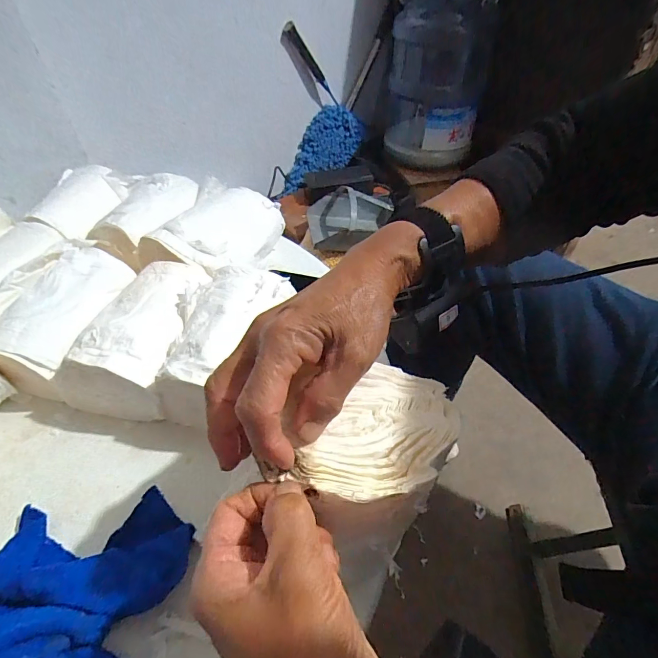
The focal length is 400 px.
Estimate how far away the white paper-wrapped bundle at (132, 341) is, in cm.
44.8
